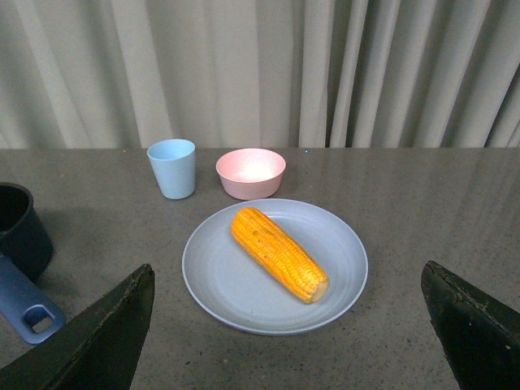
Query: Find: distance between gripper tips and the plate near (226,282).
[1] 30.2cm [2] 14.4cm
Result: 1
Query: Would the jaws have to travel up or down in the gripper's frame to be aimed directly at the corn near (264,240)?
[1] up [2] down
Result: 2
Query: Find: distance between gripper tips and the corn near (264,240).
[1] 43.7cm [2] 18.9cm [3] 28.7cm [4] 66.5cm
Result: 3
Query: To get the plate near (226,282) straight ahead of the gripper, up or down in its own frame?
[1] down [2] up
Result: 1
